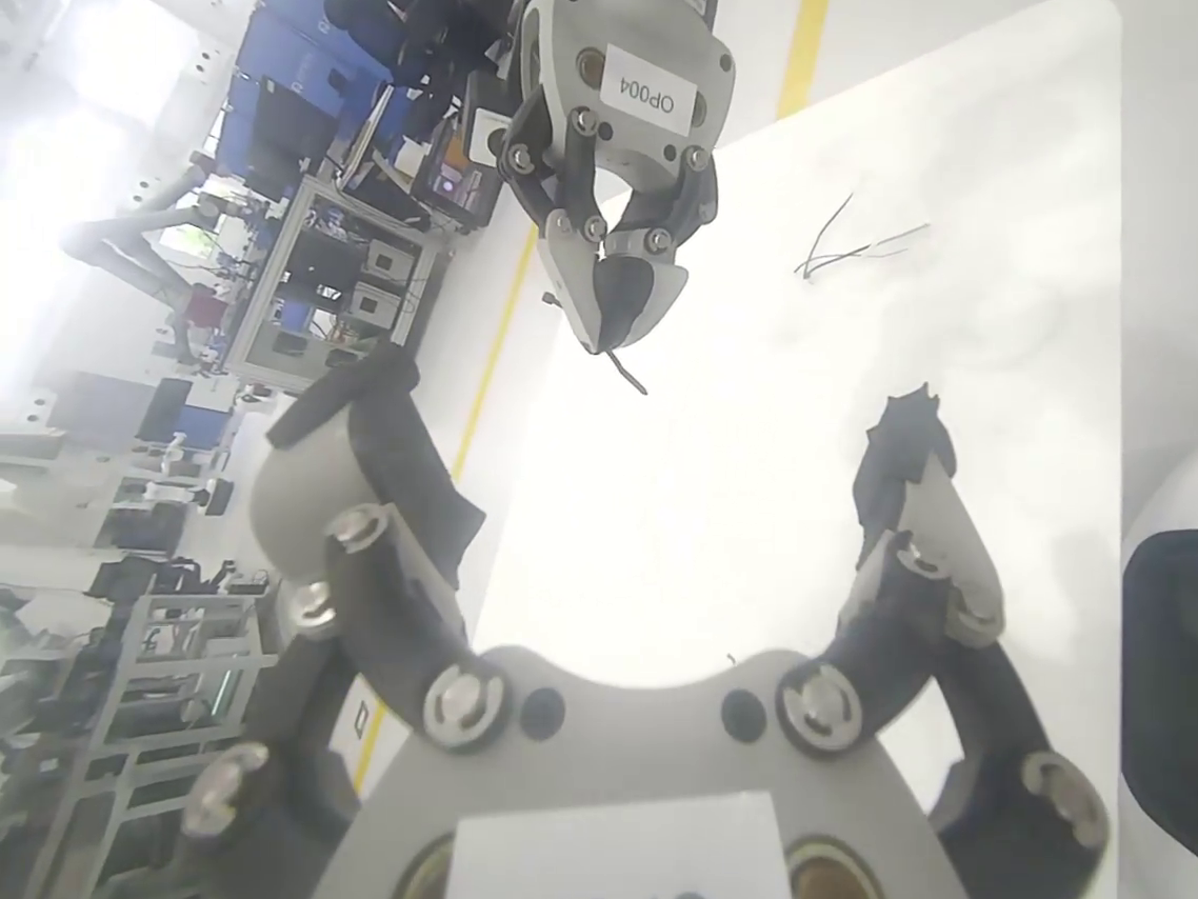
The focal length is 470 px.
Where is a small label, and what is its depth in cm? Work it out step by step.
Pixel: (605, 873)
Edge pixels: (450, 881), (784, 865)
Size in pixels = sqrt((784 - 450)**2 + (881 - 865)**2) = 334 px
True size ~ 3.3 cm
Distance = focal length * true size / size in pixels = 470 * 3.3 / 334 = 4.6 cm
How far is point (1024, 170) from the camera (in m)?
0.322
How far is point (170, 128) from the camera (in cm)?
358.4
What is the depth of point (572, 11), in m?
0.145
